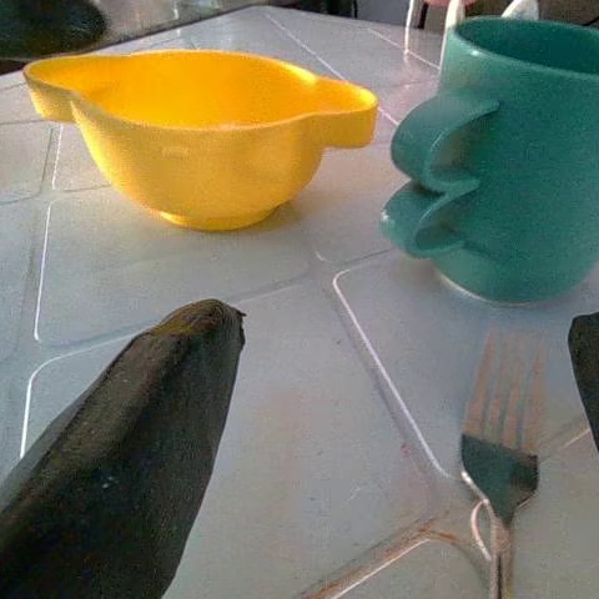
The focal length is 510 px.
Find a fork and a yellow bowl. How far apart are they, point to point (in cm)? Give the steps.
Fork: at (504, 406), depth: about 15.9 cm
Yellow bowl: at (209, 136), depth: about 17.6 cm
Gap in the image plane: about 13.4 cm
Depth gap = 17.6 - 15.9 = 1.7 cm
Straight-line distance = sqrt(gap in the image plane^2 + depth gap^2) = sqrt(13.4^2 + 1.7^2) = 13.5 cm
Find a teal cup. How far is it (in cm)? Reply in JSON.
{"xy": [524, 159], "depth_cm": 15.9}
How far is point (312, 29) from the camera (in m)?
0.545
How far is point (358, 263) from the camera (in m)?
0.214
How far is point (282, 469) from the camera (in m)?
0.137
